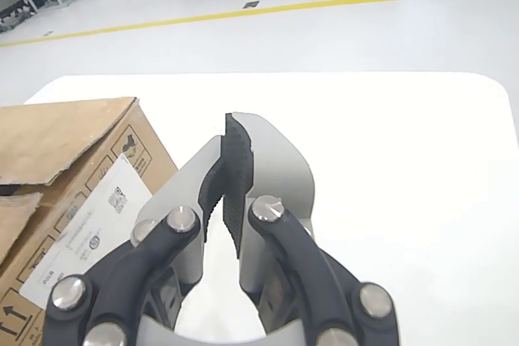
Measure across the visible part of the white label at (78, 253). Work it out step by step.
Actual size: about 12.7 cm
Endpoints: (38, 305), (139, 177)
Size in pixels = sqrt((139 - 38)^2 + (305 - 177)^2) = 163 px
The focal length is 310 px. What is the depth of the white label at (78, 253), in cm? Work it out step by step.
Distance from the camera = focal length * actual size / size in pixels = 310 * 12.7 / 163 = 24.2 cm
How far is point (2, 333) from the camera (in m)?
0.19
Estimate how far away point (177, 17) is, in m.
2.74
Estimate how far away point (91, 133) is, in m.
0.27
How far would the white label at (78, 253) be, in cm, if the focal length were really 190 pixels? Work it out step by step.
Distance from the camera = focal length * actual size / size in pixels = 190 * 12.7 / 163 = 14.8 cm
